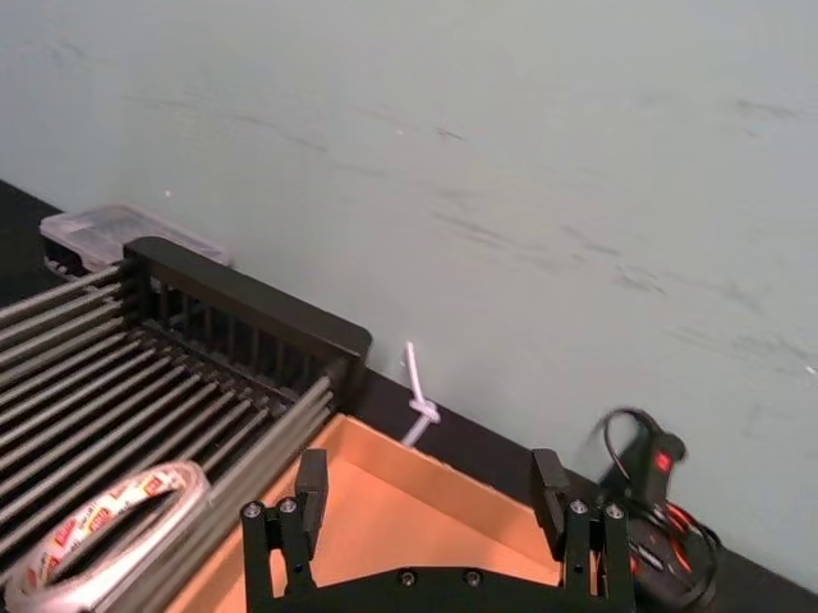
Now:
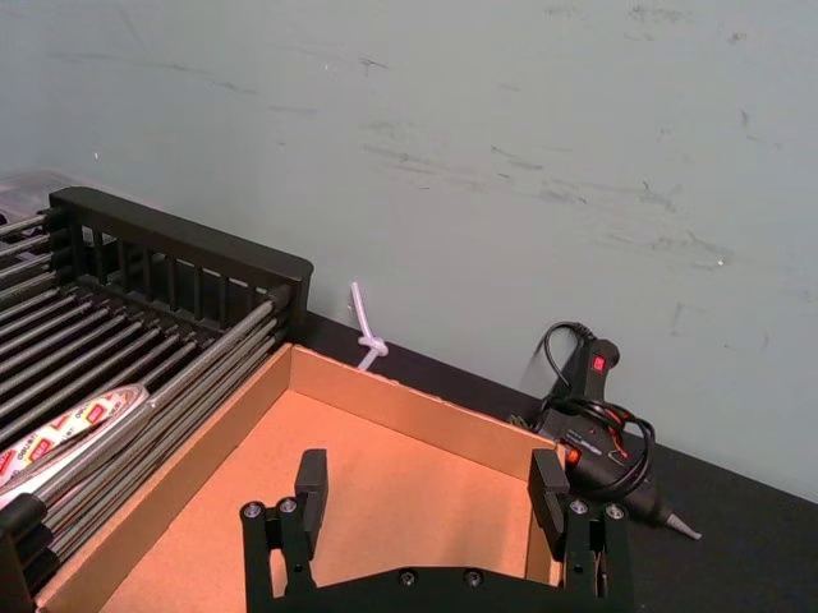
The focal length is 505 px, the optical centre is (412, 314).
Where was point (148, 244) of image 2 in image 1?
[212, 302]
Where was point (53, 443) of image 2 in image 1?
[111, 513]
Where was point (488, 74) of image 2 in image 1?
[569, 155]
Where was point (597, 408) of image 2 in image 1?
[658, 513]
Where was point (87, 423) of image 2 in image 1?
[144, 494]
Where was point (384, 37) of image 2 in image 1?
[461, 110]
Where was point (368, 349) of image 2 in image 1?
[419, 414]
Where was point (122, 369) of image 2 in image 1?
[179, 427]
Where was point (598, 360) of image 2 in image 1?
[662, 457]
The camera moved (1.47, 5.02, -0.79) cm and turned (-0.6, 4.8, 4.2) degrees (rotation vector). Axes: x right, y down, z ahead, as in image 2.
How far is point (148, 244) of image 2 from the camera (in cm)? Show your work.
Match in image 1: (212, 302)
Lens distortion: small
With the camera's turn undone = (212, 302) rotated by (0.6, -4.8, -4.2) degrees = (161, 313)
Parallax in y = 313 - 244 = 69 px
Pixels from centre = 313 - 314 = -1 px
Depth = (focal length * move down - pixels from centre * move ahead) / parallax = (505 * 5.02 - (-1) * (-0.79)) / 69 = (2535.1 - 0.79) / 69 = 2534.31 / 69 = 36.7 cm
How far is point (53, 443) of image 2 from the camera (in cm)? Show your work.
Match in image 1: (111, 513)
Lens distortion: small
With the camera's turn undone = (111, 513) rotated by (0.6, -4.8, -4.2) degrees = (68, 542)
Parallax in y = 542 - 443 = 99 px
Pixels from centre = 542 - 314 = 228 px
Depth = (focal length * move down - pixels from centre * move ahead) / parallax = (505 * 5.02 - 228 * (-0.79)) / 99 = (2535.1 - (-180.12)) / 99 = 2715.22 / 99 = 27.4 cm
